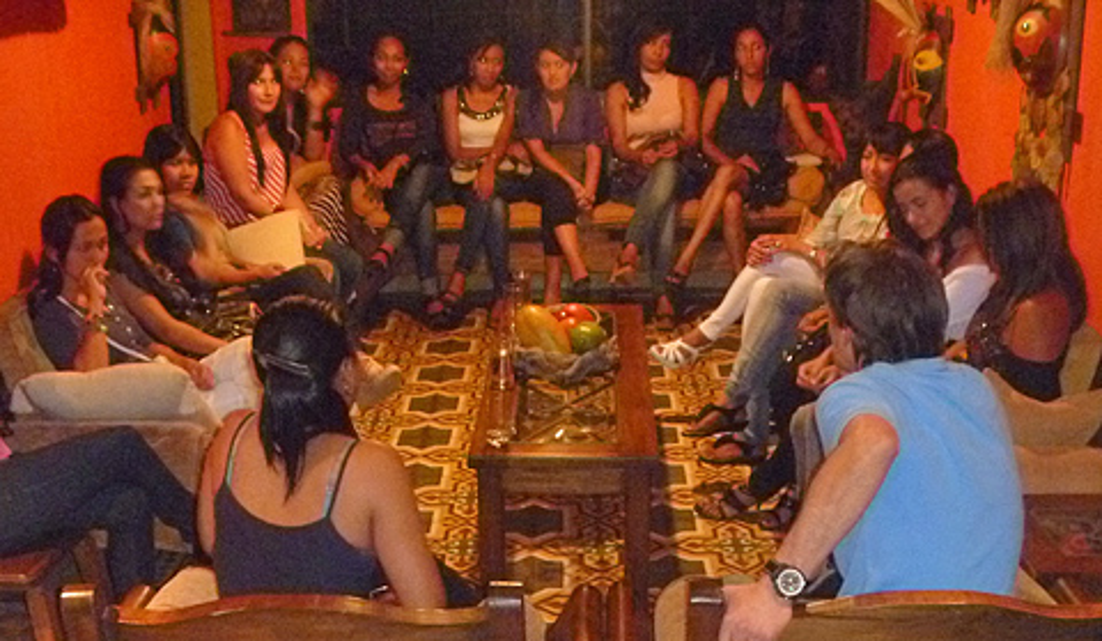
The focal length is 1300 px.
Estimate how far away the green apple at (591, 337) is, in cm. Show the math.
Endpoints: (570, 344), (605, 329)
Real span ≈ 11.3 cm
Span in the image = sqrt((605 - 570)^2 + (344 - 329)^2) = 38 px
Distance from the camera = focal length * real span / span in the image = 1300 * 11.3 / 38 = 386.6 cm
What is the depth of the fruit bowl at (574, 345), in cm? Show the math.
Endpoints: (512, 347), (617, 347)
Real span ≈ 30.9 cm
Span in the image = 617 - 512 = 105 px
Distance from the camera = focal length * real span / span in the image = 1300 * 30.9 / 105 = 382.6 cm
